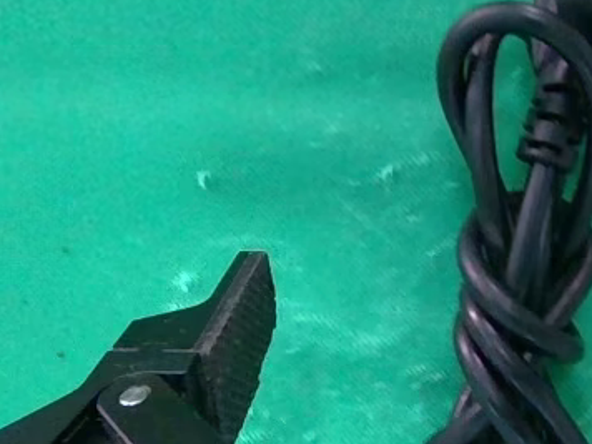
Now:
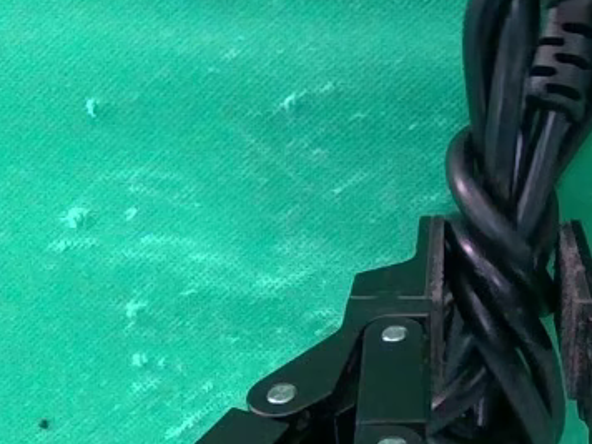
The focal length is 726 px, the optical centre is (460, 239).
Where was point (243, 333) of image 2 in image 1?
[344, 388]
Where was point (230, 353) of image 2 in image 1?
[331, 406]
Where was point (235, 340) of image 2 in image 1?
[336, 394]
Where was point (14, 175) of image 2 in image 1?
[130, 243]
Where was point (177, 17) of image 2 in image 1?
[281, 96]
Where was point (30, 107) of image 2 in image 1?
[146, 181]
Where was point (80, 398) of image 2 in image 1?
out of view
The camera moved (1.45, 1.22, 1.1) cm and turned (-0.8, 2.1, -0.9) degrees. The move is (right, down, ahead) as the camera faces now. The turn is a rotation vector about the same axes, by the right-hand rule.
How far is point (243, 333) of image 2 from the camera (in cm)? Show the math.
Match in image 1: (344, 388)
Lens distortion: small
Corrected for the turn = (344, 388) rotated by (0.8, -2.1, 0.9) degrees = (315, 376)
Shift in x = 315 - 243 = 72 px
Pixels from centre = 315 - 460 = -145 px
Depth = (focal length · move right - pixels from centre · move ahead) / shift = (726 · 1.45 - (-145) · 1.1) / 72 = (1052.7 - (-159.5)) / 72 = 1212.2 / 72 = 16.8 cm
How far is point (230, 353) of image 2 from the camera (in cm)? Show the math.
Match in image 1: (331, 406)
Lens distortion: small
Corrected for the turn = (331, 406) rotated by (0.8, -2.1, 0.9) degrees = (301, 394)
Shift in x = 301 - 230 = 71 px
Pixels from centre = 301 - 460 = -159 px
Depth = (focal length · move right - pixels from centre · move ahead) / shift = (726 · 1.45 - (-159) · 1.1) / 71 = (1052.7 - (-174.9)) / 71 = 1227.6 / 71 = 17.3 cm
